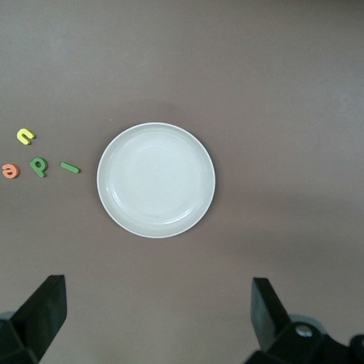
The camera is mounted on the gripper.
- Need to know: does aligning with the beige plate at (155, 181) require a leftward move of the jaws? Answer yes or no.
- yes
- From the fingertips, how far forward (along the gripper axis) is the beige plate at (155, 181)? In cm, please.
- approximately 39.0 centimetres
